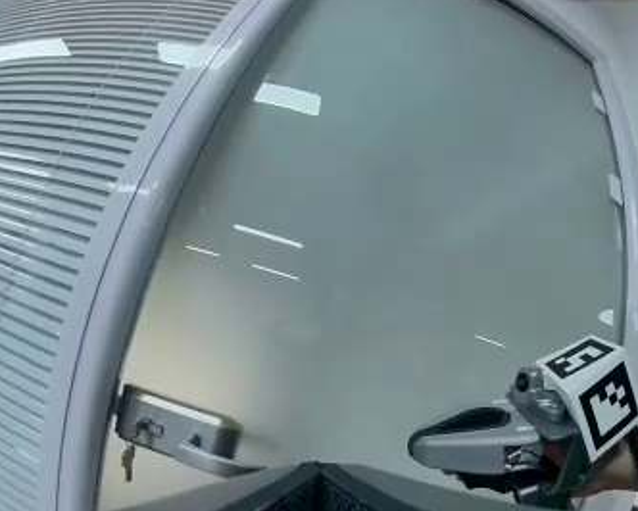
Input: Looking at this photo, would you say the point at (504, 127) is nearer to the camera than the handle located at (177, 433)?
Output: No
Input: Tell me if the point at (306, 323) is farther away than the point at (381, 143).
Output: No
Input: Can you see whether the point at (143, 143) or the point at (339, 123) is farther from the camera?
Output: The point at (339, 123)
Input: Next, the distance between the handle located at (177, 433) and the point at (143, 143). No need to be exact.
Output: 15 in
